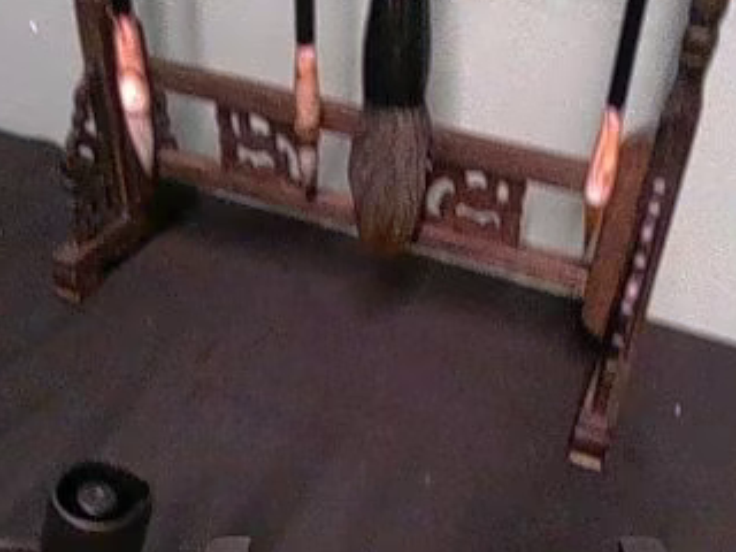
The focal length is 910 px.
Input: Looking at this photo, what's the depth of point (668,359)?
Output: Close to 410 mm.
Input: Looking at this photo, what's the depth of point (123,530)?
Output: Close to 177 mm.
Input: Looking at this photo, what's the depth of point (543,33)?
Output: Close to 376 mm.
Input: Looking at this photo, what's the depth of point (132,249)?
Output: Close to 466 mm.
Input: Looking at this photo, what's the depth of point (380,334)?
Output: Close to 424 mm.
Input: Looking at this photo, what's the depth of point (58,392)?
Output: Close to 395 mm.
